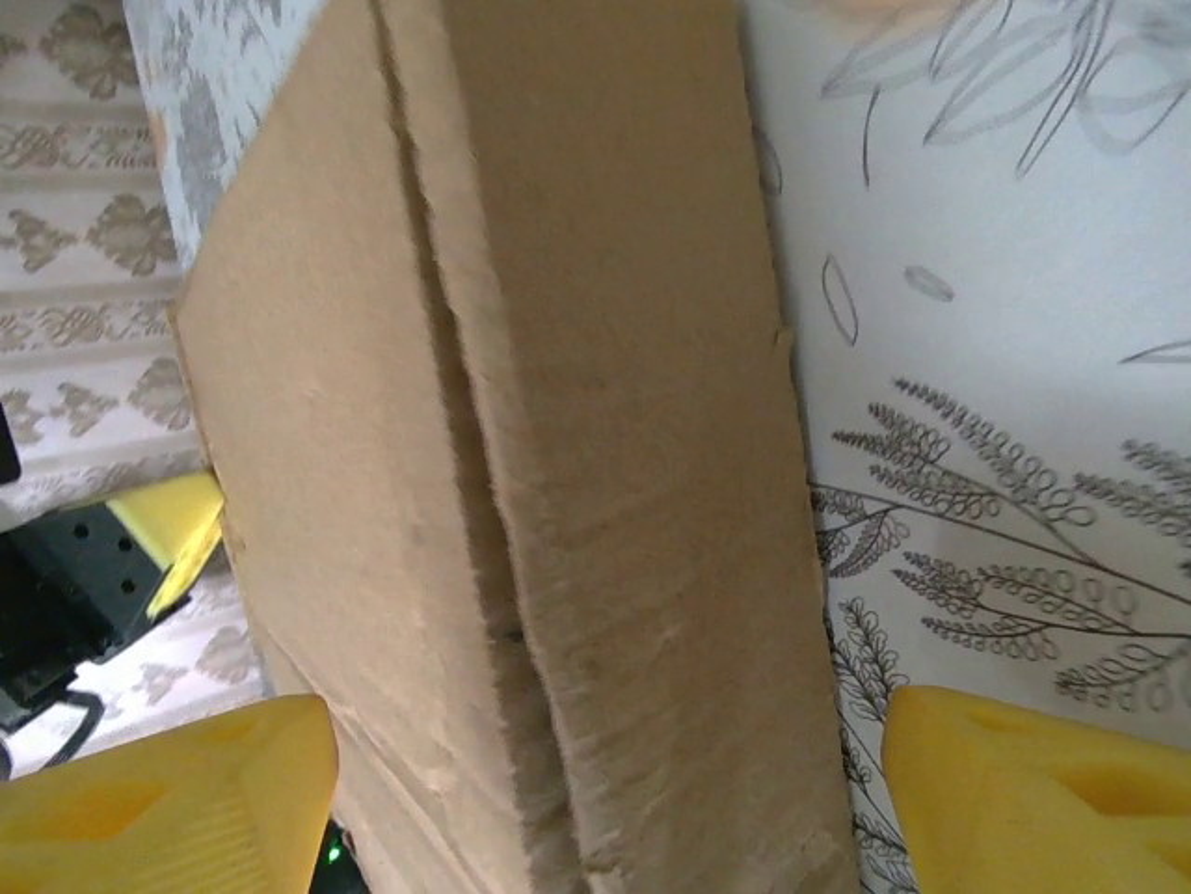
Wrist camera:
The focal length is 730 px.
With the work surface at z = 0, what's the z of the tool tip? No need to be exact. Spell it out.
Five centimetres
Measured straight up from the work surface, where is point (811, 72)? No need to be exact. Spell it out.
Zero centimetres
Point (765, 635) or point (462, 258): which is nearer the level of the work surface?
Point (765, 635)
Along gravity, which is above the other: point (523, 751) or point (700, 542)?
Point (523, 751)
